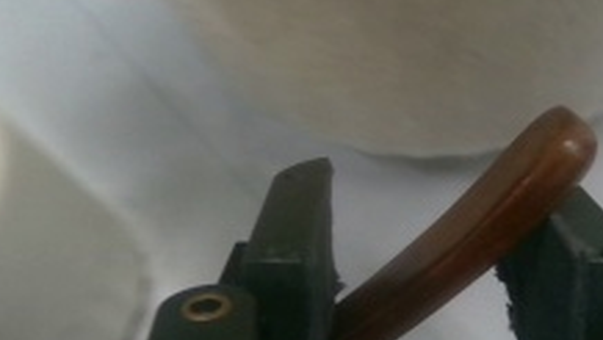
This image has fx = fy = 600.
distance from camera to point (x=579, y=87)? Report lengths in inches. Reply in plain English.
Close to 5.1in.
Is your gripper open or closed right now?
My gripper is open, with a wide gap between its jaws.
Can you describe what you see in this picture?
I see my two dark gripper jaws with a brown, wooden-looking handle slanting between them, above a pale surface with blurry cream-coloured rounded shapes.
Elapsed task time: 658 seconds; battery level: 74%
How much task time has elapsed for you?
658 seconds
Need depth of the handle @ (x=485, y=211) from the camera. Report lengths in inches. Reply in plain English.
Somewhere near 3.3in.
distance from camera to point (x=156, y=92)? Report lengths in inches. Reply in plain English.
Roughly 8.8in from the viewpoint.
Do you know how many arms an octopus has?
An octopus has eight arms.
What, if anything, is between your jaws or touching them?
A brown, wooden-looking handle.
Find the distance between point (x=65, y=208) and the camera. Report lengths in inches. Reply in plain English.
Approximately 5.8in.
